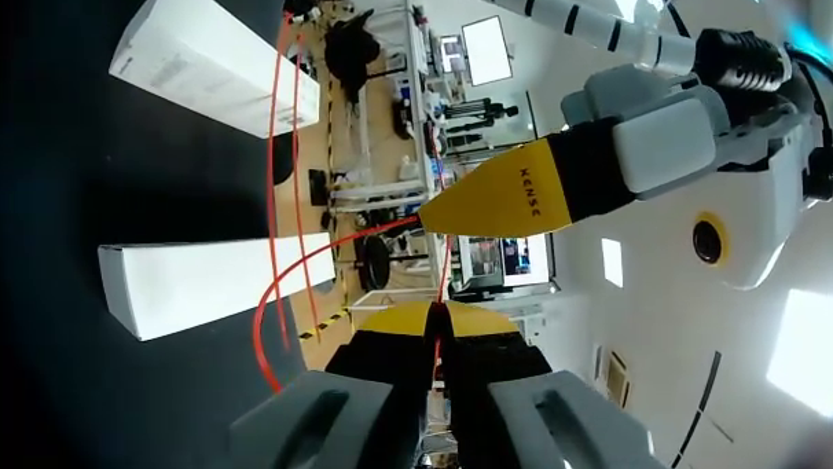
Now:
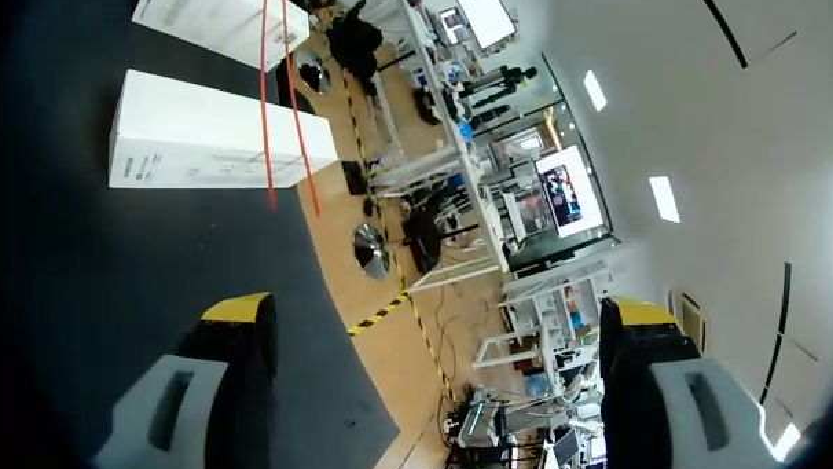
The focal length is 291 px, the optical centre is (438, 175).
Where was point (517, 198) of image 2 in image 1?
[471, 240]
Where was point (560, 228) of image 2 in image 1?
[506, 277]
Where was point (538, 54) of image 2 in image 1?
[522, 91]
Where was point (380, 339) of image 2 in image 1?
[316, 350]
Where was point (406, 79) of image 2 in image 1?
[389, 89]
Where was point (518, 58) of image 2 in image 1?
[503, 92]
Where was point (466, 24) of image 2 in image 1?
[464, 55]
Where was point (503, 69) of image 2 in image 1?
[486, 101]
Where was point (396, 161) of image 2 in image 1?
[362, 179]
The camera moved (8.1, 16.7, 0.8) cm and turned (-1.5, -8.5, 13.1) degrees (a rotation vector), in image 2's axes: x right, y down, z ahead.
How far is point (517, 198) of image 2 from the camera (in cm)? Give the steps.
In image 1: (471, 240)
Lens distortion: small
Corrected for the turn = (471, 240) rotated by (1.5, 8.5, -13.1) degrees = (529, 220)
Parallax in y = 220 - 198 = 22 px
Pixels from centre = 220 - 175 = 45 px
Depth = (focal length * move down - pixels from centre * move ahead) / parallax = (291 * 16.7 - 45 * 0.8) / 22 = (4859.7 - 36) / 22 = 4823.7 / 22 = 219.3 cm
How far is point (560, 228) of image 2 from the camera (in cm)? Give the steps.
In image 1: (506, 277)
Lens distortion: too large to triangulate
Depth ~ 196.7 cm
